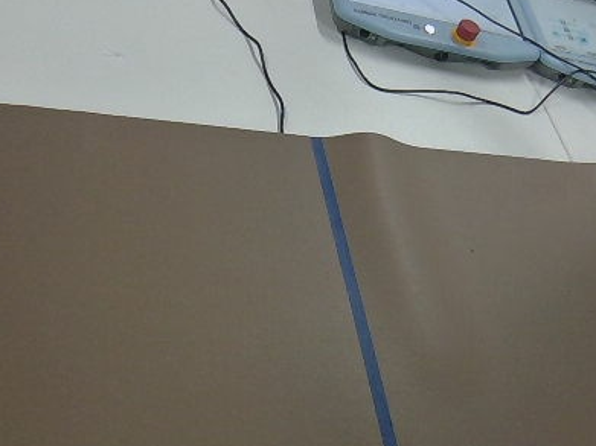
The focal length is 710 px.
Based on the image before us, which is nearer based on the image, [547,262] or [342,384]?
[342,384]

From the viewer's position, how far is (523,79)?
97.7cm

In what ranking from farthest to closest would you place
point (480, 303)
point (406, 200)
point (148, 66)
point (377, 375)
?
point (148, 66)
point (406, 200)
point (480, 303)
point (377, 375)

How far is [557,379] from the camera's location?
53.1cm

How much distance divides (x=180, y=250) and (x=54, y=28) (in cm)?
37.9

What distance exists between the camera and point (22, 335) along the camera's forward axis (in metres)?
0.43

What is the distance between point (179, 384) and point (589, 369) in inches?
12.73

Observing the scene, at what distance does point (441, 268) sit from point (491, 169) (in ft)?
0.48

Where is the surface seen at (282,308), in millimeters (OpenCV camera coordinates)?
(-11, 60, 497)

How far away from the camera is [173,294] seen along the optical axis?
18.83 inches

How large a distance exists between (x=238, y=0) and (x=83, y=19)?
19.6cm

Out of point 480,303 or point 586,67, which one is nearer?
point 480,303

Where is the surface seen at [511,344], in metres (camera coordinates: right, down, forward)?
(0.165, 0.094, 0.539)

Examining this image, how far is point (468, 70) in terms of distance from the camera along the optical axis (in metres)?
0.95

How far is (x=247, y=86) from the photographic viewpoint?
0.80 metres

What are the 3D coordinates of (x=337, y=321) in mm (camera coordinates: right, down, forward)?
(28, 71, 504)

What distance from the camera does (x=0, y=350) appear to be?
1.376ft

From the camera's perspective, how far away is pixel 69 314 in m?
0.45

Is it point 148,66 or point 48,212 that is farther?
point 148,66

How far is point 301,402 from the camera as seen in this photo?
0.46 meters

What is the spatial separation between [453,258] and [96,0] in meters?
0.50

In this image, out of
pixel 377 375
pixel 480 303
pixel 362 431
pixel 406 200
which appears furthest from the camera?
pixel 406 200

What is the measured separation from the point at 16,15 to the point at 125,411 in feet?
1.65
